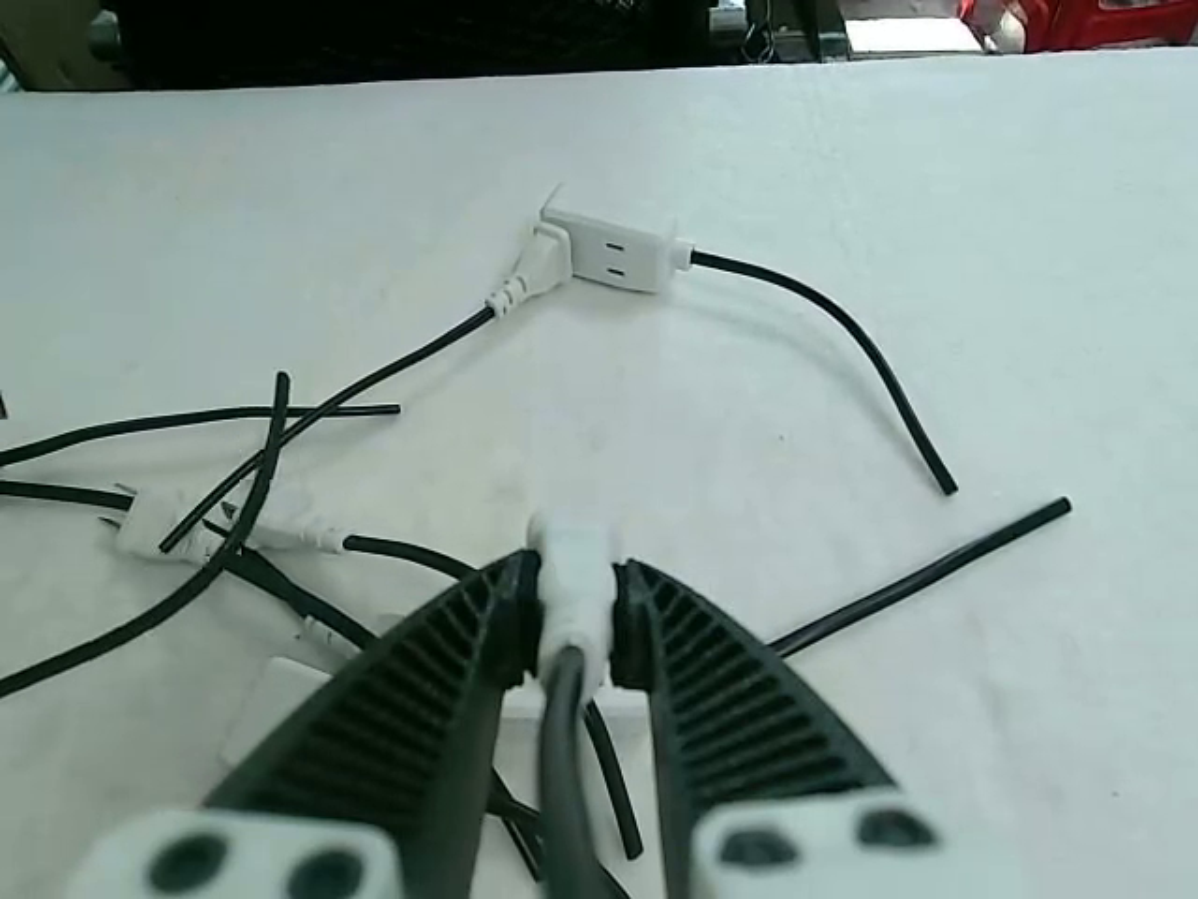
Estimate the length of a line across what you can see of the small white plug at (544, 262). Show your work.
Real size ≈ 3.0 cm
Edges: (517, 306), (565, 232)
Size in the image = √((565 - 517)² + (306 - 232)²) = 88 px
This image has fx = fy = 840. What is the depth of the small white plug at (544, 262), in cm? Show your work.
Depth = focal length × real size / size in the image = 840 × 3.0 / 88 = 28.6 cm
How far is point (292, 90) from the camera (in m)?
0.392
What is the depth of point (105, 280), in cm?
32.5
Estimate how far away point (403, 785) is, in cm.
8.6
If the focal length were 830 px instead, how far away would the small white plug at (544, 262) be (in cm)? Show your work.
Depth = focal length × real size / size in the image = 830 × 3.0 / 88 = 28.3 cm
